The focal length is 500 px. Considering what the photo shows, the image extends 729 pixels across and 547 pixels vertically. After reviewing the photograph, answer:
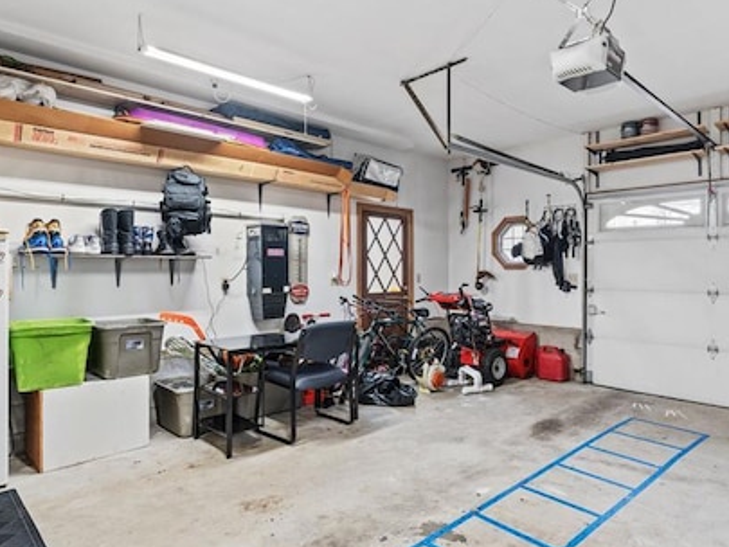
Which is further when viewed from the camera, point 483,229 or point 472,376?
point 483,229

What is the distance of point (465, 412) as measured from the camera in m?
4.92

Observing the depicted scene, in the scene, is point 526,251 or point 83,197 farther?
point 526,251

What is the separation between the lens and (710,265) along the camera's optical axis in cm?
513

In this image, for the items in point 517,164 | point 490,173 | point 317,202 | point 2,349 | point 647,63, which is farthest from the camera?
point 490,173

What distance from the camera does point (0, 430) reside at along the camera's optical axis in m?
3.43

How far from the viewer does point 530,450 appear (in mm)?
3880

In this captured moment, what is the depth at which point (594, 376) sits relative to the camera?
6.09 metres

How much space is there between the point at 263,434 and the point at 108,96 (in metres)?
3.17

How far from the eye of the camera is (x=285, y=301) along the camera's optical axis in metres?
5.64

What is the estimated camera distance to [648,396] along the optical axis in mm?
5491

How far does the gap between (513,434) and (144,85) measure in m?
4.68

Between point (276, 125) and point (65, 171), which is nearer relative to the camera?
point (65, 171)

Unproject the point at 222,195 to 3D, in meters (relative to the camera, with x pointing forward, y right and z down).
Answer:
(5.42, -1.46, -0.83)

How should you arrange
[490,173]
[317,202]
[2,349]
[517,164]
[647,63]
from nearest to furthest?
[2,349], [647,63], [517,164], [317,202], [490,173]

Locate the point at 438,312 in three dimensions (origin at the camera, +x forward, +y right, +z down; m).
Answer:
(7.72, 1.18, 0.60)

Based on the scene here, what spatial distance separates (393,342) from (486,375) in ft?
4.19

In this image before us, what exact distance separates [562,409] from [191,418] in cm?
352

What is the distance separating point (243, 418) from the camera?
4.66m

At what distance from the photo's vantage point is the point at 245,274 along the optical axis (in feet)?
18.2

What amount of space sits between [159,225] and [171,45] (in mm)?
1654

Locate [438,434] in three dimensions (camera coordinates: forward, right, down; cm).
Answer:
(429, 65, 138)

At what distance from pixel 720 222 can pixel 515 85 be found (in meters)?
2.74
